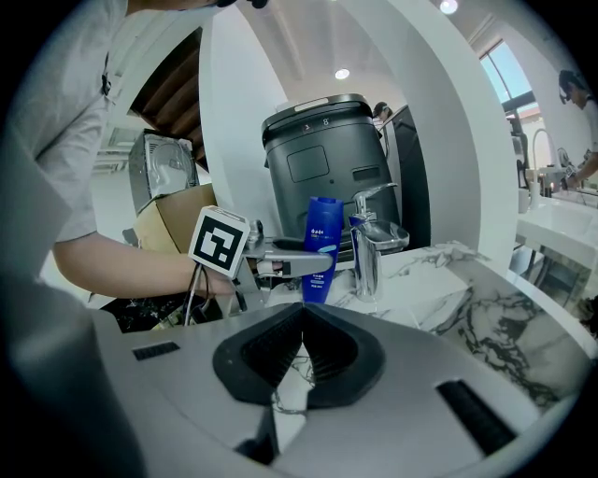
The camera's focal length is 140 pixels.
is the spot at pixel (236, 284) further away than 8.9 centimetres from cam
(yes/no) yes
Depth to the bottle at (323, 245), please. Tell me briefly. About 19.0 centimetres from the camera.
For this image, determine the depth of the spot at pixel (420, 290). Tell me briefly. Somewhere near 19.0 centimetres.
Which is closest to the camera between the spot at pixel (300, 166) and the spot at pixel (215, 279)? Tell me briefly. Closer: the spot at pixel (215, 279)
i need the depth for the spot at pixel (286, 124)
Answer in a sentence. The depth is 49.5 centimetres.
